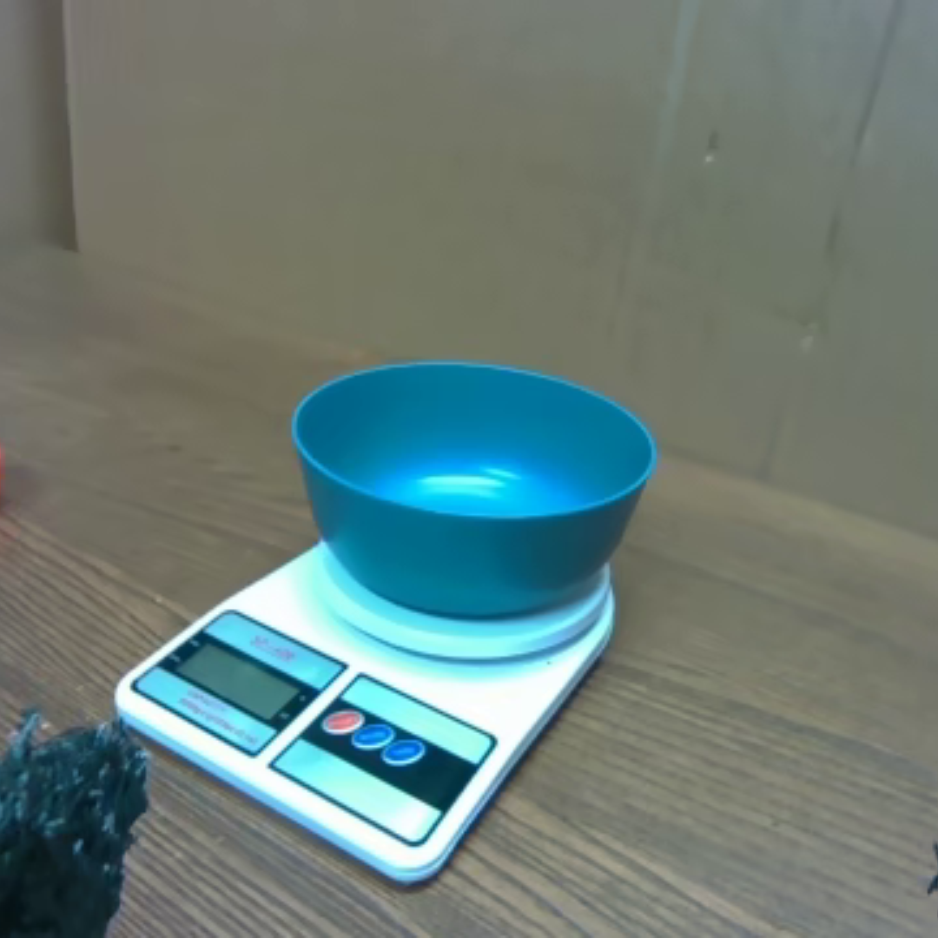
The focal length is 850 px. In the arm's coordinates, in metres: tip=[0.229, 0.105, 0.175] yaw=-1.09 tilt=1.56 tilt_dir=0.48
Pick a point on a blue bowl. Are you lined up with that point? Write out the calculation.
Blue bowl: pixel (478, 467)
Going straight down, the gripper lands: below the picture
Error right in the picture ≈ -0.028 m
Error up in the picture ≈ 0.355 m
Picture right, in the arm's axes = (cos(yaw), sin(yaw)) = (cos(-1.09), sin(-1.09)) = (0.462, -0.887)
Picture up, in the arm's axes = (-sin(yaw), cos(yaw)) = (0.887, 0.462)
Move = error right × picture right + error up × picture up = -0.028 × (0.462, -0.887) + 0.355 × (0.887, 0.462) = (0.302, 0.189) m
New position = tip + move = (0.229, 0.105) + (0.302, 0.189) = (0.531, 0.294) m
Length of the move = √(0.302² + 0.189²) = 0.356 m
Lined up (within 0.02 m)? 0.356 ≥ 0.02, so no
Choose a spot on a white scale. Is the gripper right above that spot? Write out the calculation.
White scale: pixel (363, 707)
Going straight down, the gripper lands: below the picture
Error right in the picture ≈ -0.055 m
Error up in the picture ≈ 0.191 m
Picture right, in the arm's axes = (cos(yaw), sin(yaw)) = (cos(-1.09), sin(-1.09)) = (0.462, -0.887)
Picture up, in the arm's axes = (-sin(yaw), cos(yaw)) = (0.887, 0.462)
Move = error right × picture right + error up × picture up = -0.055 × (0.462, -0.887) + 0.191 × (0.887, 0.462) = (0.144, 0.137) m
New position = tip + move = (0.229, 0.105) + (0.144, 0.137) = (0.373, 0.242) m
Length of the move = √(0.144² + 0.137²) = 0.199 m
Lined up (within 0.02 m)? 0.199 ≥ 0.02, so no
